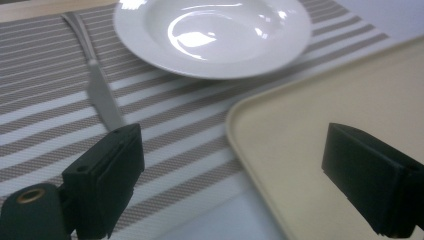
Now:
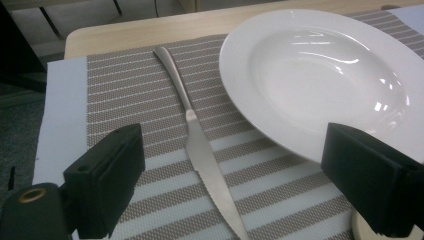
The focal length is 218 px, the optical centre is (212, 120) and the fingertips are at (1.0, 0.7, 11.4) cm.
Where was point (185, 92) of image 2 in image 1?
[91, 47]
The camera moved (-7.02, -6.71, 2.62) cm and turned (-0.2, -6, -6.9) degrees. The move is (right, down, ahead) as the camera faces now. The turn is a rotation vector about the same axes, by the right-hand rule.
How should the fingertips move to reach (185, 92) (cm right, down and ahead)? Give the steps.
Same point in image 1: (91, 47)
Lens distortion: small
Corrected for the turn = (91, 47) rotated by (0.2, 6, 6.9) degrees = (128, 38)
Shift in x = 128 - 185 = -57 px
Pixels from centre = 128 - 212 = -84 px
Depth = (focal length * move right - pixels from centre * move ahead) / shift = (218 * (-7.02) - (-84) * 2.62) / (-57) = (-1530.36 - (-220.08)) / (-57) = -1310.28 / (-57) = 23.0 cm
Right of the camera = (x - centre x) * depth / focal length = (185 - 212) * 23.0 / 218 = -2.8 cm
Down from the camera = (y - centre y) * depth / focal length = (92 - 120) * 23.0 / 218 = -3.0 cm
Offset = (right, down, depth) - fingertips = (-2.8, -3.0, 23.0) - (1.0, 0.7, 11.4) = (-3.8, -3.7, 11.6) cm
Between the fingers? no
